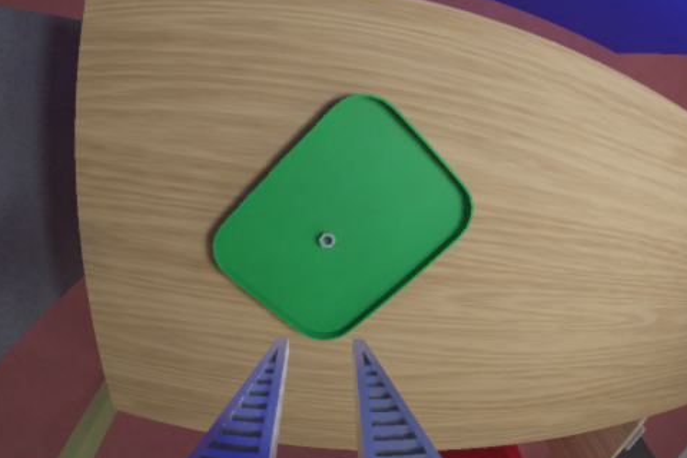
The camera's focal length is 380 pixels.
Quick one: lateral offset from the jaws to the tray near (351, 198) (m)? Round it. Right: 0.02 metres
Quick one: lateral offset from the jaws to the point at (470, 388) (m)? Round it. Right: 0.18 metres
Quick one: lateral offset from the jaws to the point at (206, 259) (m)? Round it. Left: 0.11 metres
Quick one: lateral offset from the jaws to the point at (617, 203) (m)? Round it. Right: 0.33 metres
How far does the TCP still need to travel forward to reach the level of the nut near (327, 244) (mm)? Roughly 217 millimetres
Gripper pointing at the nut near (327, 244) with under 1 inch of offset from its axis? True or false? False
